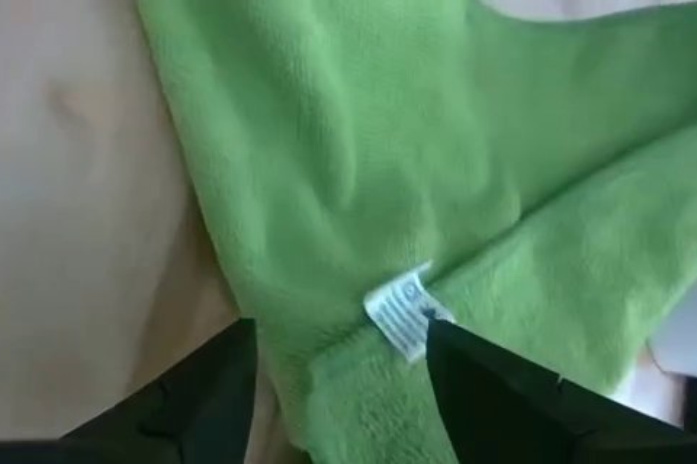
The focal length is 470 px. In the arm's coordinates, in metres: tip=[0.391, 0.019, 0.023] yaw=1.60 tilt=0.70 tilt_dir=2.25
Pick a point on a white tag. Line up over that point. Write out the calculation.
White tag: pixel (402, 311)
Where the gripper would land: (331, 336)
Error right in the image ≈ 0.019 m
Error up in the image ≈ 0.006 m
Image right, in the arm's axes = (cos(yaw), sin(yaw)) = (cos(1.60), sin(1.60)) = (-0.029, 1.000)
Image up, in the arm's axes = (-sin(yaw), cos(yaw)) = (-1.000, -0.029)
Move = error right · image right + error up · image up = 0.019 · (-0.029, 1.000) + 0.006 · (-1.000, -0.029) = (-0.007, 0.019) m
New position = tip + move = (0.391, 0.019) + (-0.007, 0.019) = (0.384, 0.038) m
Distance to move = √((-0.007)² + 0.019²) = 0.02025 m
Already lined up (within 0.02 m)? 0.02025 ≥ 0.02, so no
